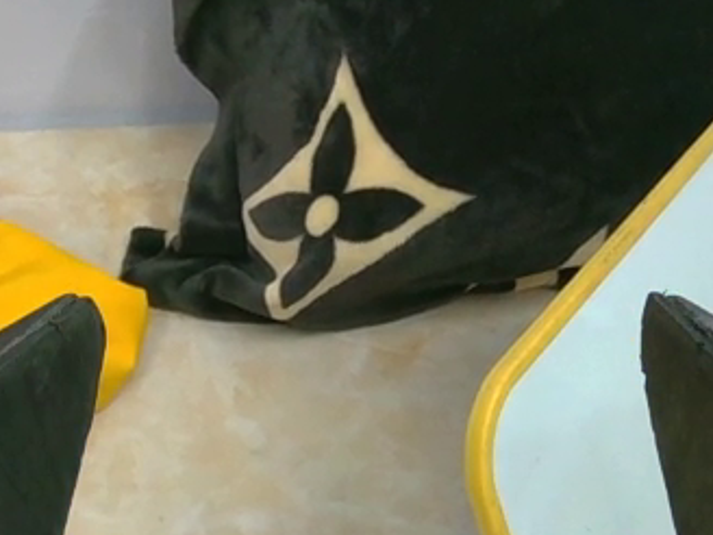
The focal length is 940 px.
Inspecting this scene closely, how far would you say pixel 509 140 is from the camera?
52.6cm

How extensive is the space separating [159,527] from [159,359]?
10.9 cm

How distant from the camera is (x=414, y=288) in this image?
58.1 centimetres

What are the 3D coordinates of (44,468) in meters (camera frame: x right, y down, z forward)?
(-0.041, 0.026, 0.127)

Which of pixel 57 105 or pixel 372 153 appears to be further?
pixel 57 105

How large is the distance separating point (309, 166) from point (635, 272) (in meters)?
0.26

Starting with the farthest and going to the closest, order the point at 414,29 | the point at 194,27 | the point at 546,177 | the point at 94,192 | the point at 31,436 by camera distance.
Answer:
the point at 94,192, the point at 194,27, the point at 546,177, the point at 414,29, the point at 31,436

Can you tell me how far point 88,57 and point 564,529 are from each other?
52.5cm

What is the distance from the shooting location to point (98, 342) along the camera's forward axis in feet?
0.50

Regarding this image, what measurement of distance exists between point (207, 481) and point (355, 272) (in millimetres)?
138

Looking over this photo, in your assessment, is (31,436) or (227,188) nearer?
(31,436)

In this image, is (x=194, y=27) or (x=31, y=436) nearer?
(x=31, y=436)

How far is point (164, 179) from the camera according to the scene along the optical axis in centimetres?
67.5

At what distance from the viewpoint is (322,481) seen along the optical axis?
518 millimetres

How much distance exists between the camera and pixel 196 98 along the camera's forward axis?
0.72 meters

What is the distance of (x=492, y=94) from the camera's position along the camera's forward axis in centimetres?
51.7

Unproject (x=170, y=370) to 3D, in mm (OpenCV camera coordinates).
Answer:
(-107, 59, 551)

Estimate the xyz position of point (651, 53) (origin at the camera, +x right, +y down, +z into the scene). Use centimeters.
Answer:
(17.5, -12.7, 54.7)

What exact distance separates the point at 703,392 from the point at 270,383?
1.479 ft

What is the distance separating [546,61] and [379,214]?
0.421 ft

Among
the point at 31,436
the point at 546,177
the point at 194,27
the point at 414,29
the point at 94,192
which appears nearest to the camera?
the point at 31,436

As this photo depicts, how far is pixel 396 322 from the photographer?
613 mm

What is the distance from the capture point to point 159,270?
1.899ft
